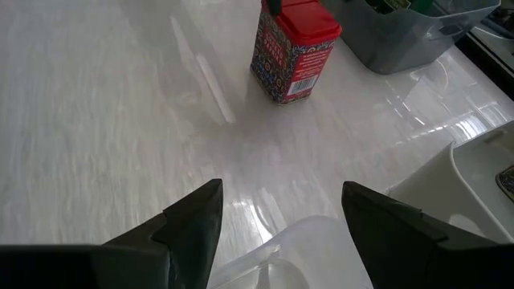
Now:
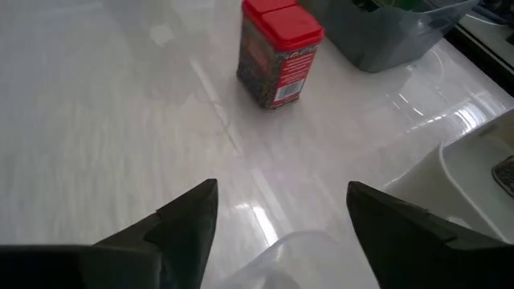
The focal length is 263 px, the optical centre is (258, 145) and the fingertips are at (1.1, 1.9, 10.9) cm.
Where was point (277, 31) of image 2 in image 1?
[296, 25]
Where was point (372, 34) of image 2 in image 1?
[384, 36]
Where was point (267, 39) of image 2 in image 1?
[286, 33]
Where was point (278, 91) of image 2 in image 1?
[292, 85]
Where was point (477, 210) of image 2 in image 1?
[488, 212]
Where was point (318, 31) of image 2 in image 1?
[336, 28]
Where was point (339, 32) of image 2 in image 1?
[352, 32]
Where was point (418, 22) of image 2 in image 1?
[430, 27]
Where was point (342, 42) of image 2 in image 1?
[355, 42]
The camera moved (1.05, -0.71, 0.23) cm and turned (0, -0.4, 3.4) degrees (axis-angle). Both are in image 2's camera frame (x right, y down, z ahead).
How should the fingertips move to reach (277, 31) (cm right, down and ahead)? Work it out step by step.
Match in image 1: (296, 25)
Lens distortion: small
Without the rotation = (296, 25) rotated by (0, 0.4, -3.4) degrees = (291, 23)
Parallax in x = 291 - 277 = 14 px
Pixels from centre = 291 - 258 = 33 px
Depth = (focal length × move right - pixels from centre × move ahead) / parallax = (263 × 1.05 - 33 × 0.23) / 14 = (276.15 - 7.59) / 14 = 268.56 / 14 = 19.2 cm
Right of the camera = (x - centre x) × depth / focal length = (277 - 258) × 19.2 / 263 = 1.4 cm
Down from the camera = (y - centre y) × depth / focal length = (31 - 145) × 19.2 / 263 = -8.3 cm
Offset = (right, down, depth) - fingertips = (1.4, -8.3, 19.2) - (1.1, 1.9, 10.9) = (0.3, -10.2, 8.3) cm
Between the fingers? no
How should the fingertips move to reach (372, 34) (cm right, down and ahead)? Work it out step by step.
Match in image 1: (384, 36)
Lens distortion: small
Without the rotation = (384, 36) rotated by (0, 0.4, -3.4) degrees = (380, 28)
Parallax in x = 380 - 372 = 8 px, too small to triangulate
Estimated depth ≈ 27.4 cm
Right of the camera ≈ 12.0 cm
Down from the camera ≈ -11.8 cm
Offset = (right, down, depth) - fingertips = (12.0, -11.8, 27.4) - (1.1, 1.9, 10.9) = (10.9, -13.7, 16.5) cm
Between the fingers? no
